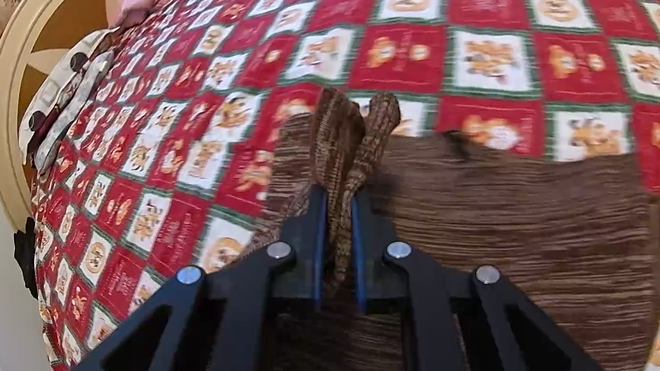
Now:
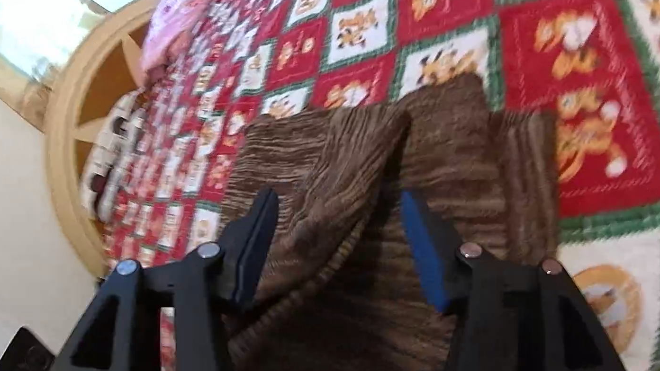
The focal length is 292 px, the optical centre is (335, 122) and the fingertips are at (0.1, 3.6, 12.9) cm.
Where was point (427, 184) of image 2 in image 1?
[618, 241]
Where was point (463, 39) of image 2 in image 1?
[605, 116]
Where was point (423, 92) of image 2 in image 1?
[607, 161]
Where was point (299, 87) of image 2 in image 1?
[412, 99]
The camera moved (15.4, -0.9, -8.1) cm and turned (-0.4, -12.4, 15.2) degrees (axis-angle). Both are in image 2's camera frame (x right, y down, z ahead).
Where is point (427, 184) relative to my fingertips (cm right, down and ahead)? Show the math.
In image 1: (618, 241)
Lens distortion: too large to triangulate
Depth ≈ 14.0 cm
Right of the camera ≈ 4.7 cm
Down from the camera ≈ 3.1 cm
From the fingertips = (right, down, depth) − fingertips = (4.7, 3.1, 14.0) − (0.1, 3.6, 12.9) = (4.6, -0.5, 1.1) cm
Would closing now pinch that exact spot? maybe
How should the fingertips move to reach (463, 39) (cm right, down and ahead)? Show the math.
In image 1: (605, 116)
Lens distortion: too large to triangulate
Depth ≈ 19.3 cm
Right of the camera ≈ 9.4 cm
Down from the camera ≈ -6.1 cm
From the fingertips = (right, down, depth) − fingertips = (9.4, -6.1, 19.3) − (0.1, 3.6, 12.9) = (9.3, -9.7, 6.4) cm
Would closing now pinch that exact spot? no
